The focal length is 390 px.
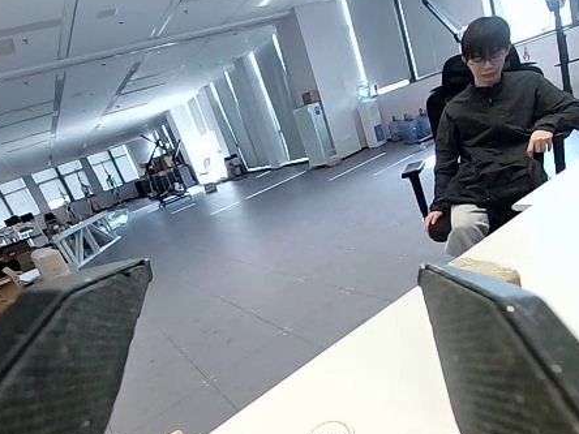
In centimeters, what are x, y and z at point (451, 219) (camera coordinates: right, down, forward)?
(67.4, 1.3, 163.6)

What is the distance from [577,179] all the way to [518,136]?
0.708m

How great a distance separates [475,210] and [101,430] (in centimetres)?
167.8

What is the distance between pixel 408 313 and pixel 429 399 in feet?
0.612

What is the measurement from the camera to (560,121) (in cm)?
147.5

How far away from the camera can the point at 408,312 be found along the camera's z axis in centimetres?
60.7

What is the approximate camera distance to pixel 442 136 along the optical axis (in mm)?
1818

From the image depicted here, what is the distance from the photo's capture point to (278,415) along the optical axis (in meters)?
0.481

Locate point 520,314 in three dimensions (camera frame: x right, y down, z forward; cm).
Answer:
(3.6, 1.5, 6.0)

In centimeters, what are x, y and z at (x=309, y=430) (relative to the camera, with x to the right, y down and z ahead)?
(2.4, 25.0, 44.0)

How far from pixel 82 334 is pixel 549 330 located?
0.076 meters

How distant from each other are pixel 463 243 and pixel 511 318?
163.5 centimetres

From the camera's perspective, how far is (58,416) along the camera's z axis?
6.0 centimetres

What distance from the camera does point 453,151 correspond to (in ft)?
5.882

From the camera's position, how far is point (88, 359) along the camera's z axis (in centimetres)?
6.8

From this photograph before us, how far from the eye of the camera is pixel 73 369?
6.4cm

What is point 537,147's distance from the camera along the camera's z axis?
55.88 inches
